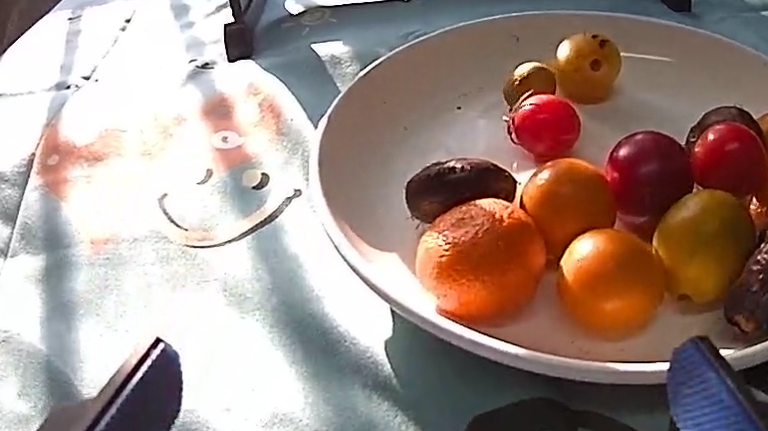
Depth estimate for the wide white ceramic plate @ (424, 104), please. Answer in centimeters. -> Depth: 32.7 centimeters.
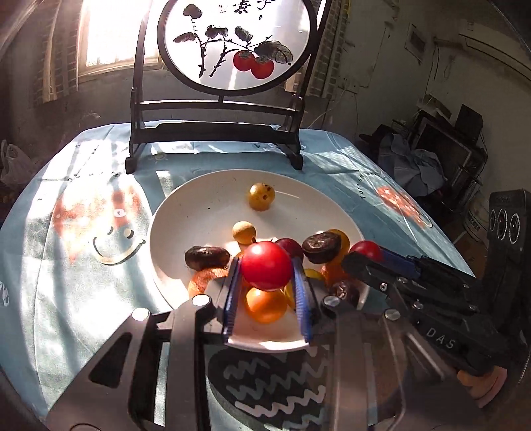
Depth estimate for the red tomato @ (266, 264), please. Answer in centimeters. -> Depth: 10.8 centimeters.
